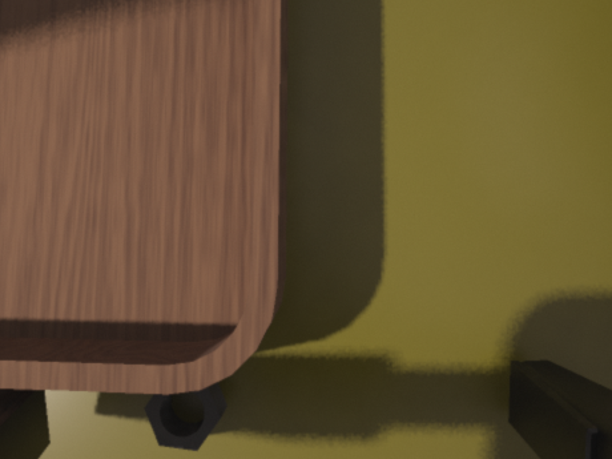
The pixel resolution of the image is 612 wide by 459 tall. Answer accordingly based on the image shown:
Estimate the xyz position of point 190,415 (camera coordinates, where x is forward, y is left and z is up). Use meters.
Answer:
(0.115, 0.029, -0.047)

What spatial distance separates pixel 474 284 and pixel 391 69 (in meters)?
0.058

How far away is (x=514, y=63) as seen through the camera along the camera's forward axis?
0.116 m

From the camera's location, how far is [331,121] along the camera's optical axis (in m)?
0.117

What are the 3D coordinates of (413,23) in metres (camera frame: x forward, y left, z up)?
(0.117, -0.028, 0.054)

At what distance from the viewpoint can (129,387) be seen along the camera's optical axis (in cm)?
9.1

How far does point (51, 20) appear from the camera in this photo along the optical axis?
0.116 m

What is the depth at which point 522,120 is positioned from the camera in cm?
11.6

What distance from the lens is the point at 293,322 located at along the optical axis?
0.116 meters

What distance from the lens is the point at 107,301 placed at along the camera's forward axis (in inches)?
4.47

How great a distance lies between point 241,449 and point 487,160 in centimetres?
9.5

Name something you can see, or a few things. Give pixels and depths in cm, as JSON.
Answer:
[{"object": "nut", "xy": [181, 429], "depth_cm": 11.1}]

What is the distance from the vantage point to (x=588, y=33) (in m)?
0.116

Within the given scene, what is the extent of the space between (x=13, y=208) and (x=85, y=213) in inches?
0.78
